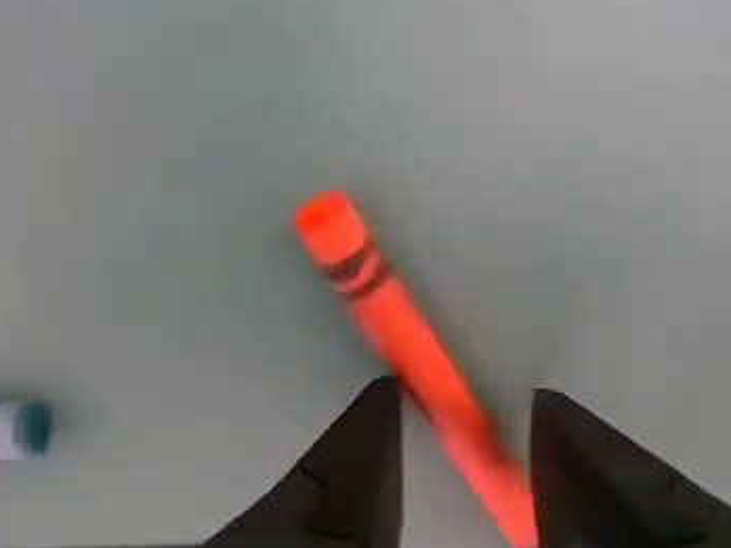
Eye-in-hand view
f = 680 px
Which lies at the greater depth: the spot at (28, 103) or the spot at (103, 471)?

The spot at (103, 471).

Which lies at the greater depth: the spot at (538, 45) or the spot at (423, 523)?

The spot at (423, 523).

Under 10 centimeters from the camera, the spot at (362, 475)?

Yes.

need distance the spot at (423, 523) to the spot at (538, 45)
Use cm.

Around 8.1 centimeters.

